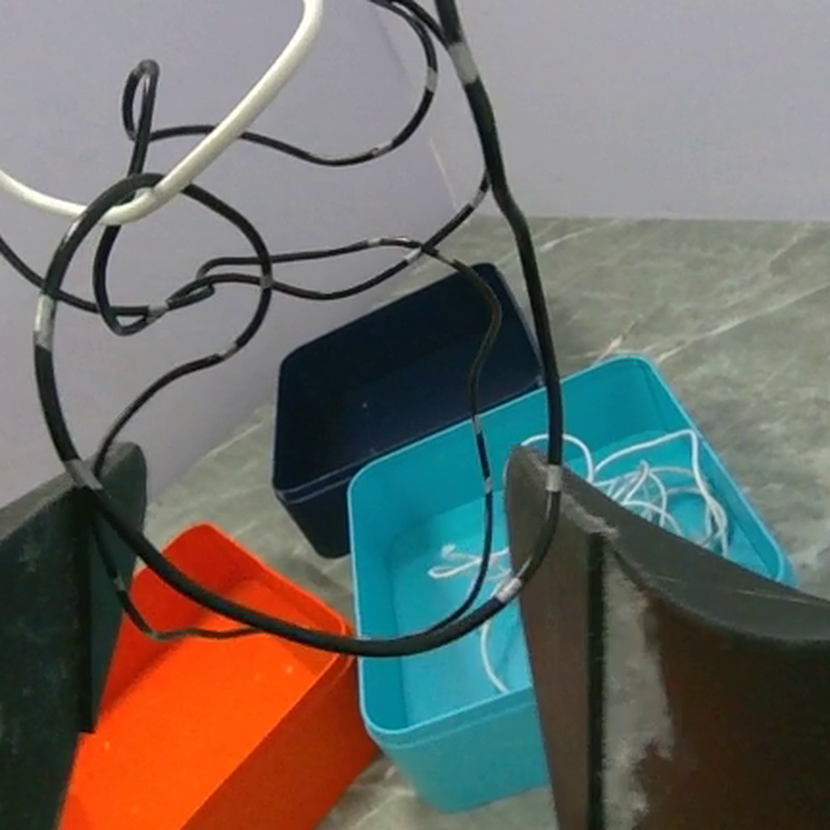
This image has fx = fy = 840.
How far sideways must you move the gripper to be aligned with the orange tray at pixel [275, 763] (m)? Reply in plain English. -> About 0.029 m left, I think.
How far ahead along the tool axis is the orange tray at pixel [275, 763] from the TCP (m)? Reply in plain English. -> It's 0.019 m.
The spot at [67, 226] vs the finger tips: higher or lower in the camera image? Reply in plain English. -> In the camera image, the spot at [67, 226] appears higher than the finger tips.
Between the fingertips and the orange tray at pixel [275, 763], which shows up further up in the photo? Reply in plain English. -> The fingertips are further up in the photo.
